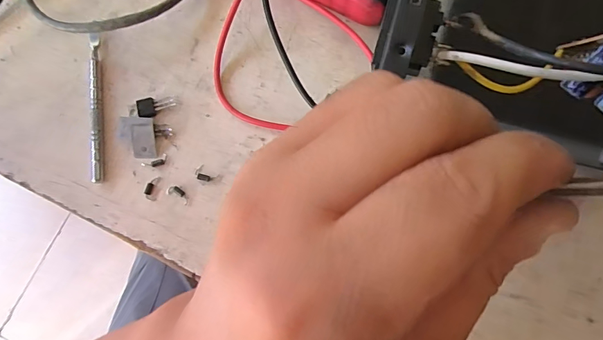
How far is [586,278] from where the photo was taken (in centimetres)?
19.5

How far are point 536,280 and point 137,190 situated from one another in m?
0.208

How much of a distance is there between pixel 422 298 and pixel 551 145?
47 mm

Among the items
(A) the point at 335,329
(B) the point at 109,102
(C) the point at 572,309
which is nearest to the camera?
(A) the point at 335,329

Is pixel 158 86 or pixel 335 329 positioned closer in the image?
pixel 335 329

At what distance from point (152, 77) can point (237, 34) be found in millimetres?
54

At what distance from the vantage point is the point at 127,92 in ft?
0.719

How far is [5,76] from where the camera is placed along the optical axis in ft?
0.748

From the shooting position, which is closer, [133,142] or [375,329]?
[375,329]

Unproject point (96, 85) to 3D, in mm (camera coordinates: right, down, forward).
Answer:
(-113, -47, 217)

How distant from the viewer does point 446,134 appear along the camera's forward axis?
85mm

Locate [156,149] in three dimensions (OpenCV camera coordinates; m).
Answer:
(-0.078, -0.011, 0.211)

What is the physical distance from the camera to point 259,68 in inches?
8.71

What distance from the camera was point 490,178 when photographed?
7.9 centimetres

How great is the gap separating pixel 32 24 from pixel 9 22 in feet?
0.051

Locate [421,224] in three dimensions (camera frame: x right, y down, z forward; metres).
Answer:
(0.023, 0.010, 0.074)

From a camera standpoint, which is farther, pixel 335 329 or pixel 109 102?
pixel 109 102

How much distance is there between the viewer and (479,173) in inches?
3.13

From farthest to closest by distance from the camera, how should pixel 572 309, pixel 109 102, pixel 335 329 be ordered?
pixel 109 102, pixel 572 309, pixel 335 329

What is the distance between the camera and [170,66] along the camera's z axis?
0.728ft

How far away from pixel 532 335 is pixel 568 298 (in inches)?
1.01

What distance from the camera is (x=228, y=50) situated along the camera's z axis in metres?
0.222

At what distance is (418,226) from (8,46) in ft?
0.844
